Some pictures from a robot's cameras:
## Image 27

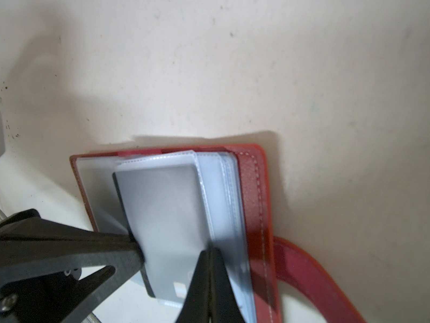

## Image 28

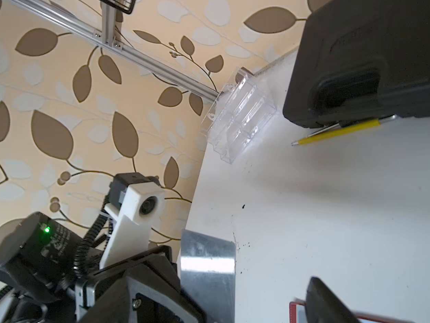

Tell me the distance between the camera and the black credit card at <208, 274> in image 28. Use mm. Its depth is about 189 mm.
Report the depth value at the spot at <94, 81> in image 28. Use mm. Its depth is about 789 mm.
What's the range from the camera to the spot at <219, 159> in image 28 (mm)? I'd estimate 701 mm.
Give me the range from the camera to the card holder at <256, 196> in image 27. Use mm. Close to 76 mm.
